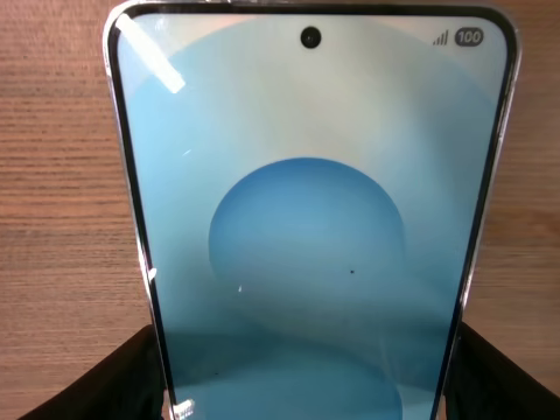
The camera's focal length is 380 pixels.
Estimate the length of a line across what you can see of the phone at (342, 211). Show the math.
Actual span ≈ 7.1 cm
Edge pixels: (133, 209), (482, 214)
Span in pixels = √((482 − 133)² + (214 − 209)²) = 349 px
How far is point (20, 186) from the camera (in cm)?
14.0
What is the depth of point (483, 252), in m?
0.158
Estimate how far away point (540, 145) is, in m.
0.140
